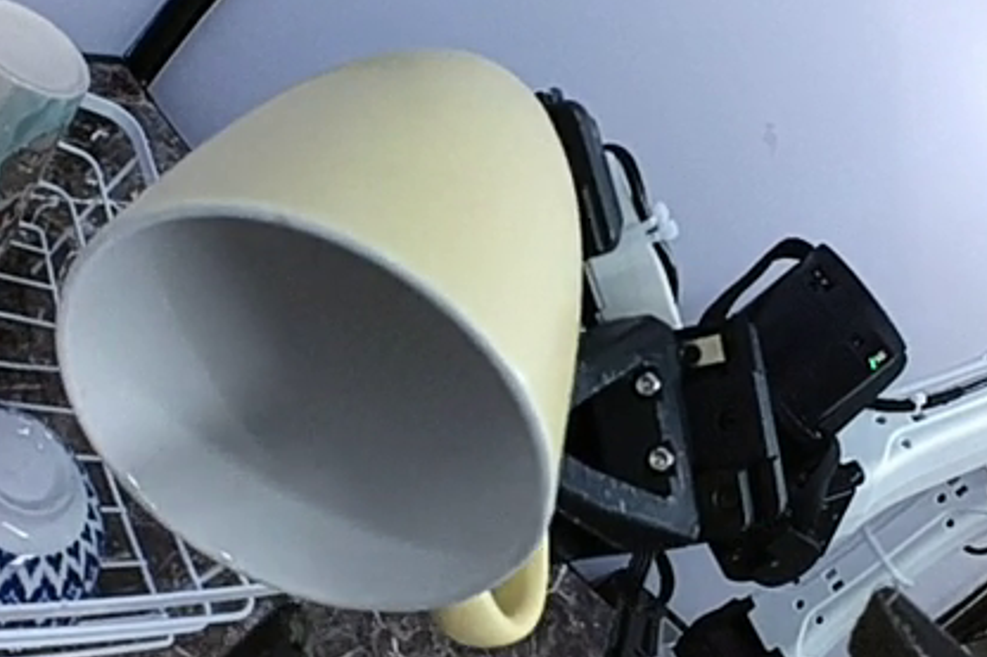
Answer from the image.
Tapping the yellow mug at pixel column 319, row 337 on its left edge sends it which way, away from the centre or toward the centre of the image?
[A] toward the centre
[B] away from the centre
A
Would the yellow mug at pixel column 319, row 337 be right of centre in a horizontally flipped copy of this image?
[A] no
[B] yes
B
